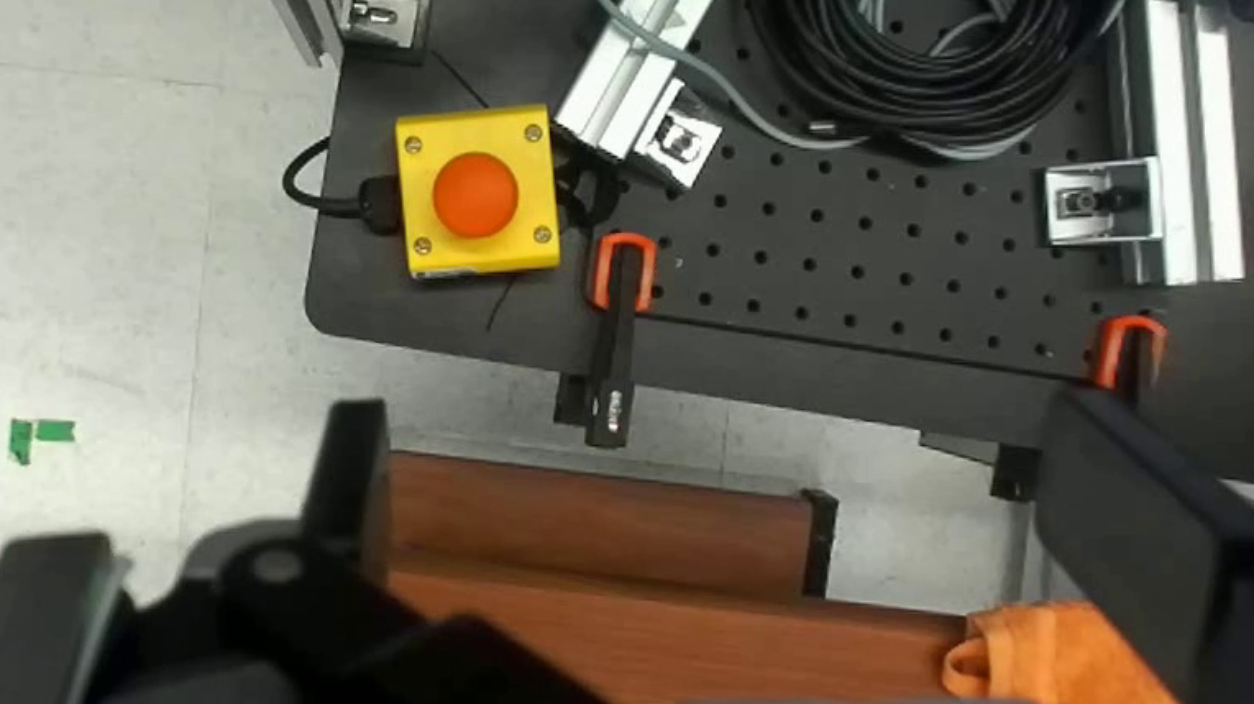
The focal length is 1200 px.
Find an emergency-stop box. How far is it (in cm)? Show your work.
Position in the image: (478, 191)
Endpoints: (470, 112), (486, 272)
Size in the image = sqrt((486 - 470)^2 + (272 - 112)^2) = 161 px
True size ≈ 7.7 cm
Distance from the camera = focal length * true size / size in the image = 1200 * 7.7 / 161 = 57.4 cm
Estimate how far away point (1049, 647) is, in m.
0.599
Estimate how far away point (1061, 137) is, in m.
0.623
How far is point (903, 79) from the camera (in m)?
0.594
